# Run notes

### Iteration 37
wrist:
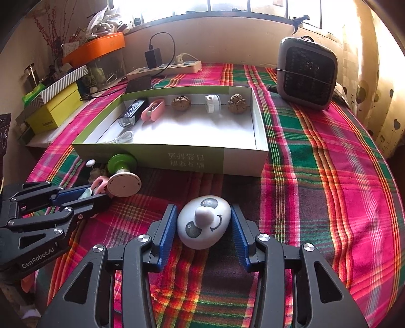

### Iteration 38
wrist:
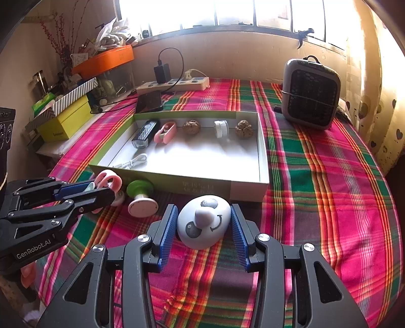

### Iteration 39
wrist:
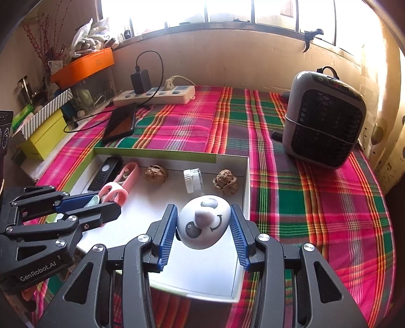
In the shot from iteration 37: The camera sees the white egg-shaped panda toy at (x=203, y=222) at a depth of 10 cm.
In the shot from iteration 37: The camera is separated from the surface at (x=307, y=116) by 21 cm.
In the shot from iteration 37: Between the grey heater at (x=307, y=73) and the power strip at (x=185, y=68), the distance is 32 cm.
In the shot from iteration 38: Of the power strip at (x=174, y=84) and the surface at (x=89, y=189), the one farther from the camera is the power strip at (x=174, y=84).
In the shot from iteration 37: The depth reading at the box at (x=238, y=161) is 13 cm.
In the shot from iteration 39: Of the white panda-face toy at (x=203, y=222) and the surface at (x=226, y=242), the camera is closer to the white panda-face toy at (x=203, y=222).
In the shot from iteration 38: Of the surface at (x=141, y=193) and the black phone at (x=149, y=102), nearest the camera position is the surface at (x=141, y=193).
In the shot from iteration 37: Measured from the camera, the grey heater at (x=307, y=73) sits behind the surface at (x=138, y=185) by 5 cm.
